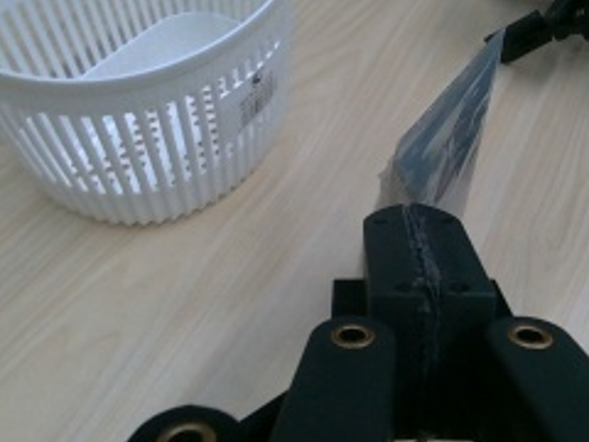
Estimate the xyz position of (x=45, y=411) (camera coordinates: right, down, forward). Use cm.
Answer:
(-10.1, 7.8, 23.2)

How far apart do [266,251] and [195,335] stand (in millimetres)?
54

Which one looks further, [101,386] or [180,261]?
[180,261]

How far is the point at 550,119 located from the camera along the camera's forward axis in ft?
1.085

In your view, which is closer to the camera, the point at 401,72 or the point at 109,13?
the point at 109,13

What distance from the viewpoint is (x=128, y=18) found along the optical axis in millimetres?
316

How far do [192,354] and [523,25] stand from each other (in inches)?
11.23

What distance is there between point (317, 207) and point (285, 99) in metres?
0.064

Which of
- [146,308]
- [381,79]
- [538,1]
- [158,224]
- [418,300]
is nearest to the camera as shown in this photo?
[418,300]

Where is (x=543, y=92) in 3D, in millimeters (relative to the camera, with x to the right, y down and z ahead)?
(171, -89, 347)

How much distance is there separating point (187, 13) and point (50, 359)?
0.216 m

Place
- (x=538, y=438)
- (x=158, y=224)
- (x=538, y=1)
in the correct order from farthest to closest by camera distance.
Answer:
(x=538, y=1)
(x=158, y=224)
(x=538, y=438)

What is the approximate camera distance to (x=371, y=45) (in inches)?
14.80

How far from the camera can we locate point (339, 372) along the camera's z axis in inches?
2.60

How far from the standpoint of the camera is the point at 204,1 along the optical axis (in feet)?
1.095

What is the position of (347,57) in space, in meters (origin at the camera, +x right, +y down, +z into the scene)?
(0.037, -0.113, 0.367)

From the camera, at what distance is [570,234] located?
0.915 feet

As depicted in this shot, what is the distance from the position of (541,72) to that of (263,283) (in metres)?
0.252

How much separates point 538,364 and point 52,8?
0.932 feet

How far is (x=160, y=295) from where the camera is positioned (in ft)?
0.861

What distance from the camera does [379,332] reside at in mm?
73

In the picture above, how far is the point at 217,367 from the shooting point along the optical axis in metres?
0.241

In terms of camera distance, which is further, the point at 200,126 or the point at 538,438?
the point at 200,126
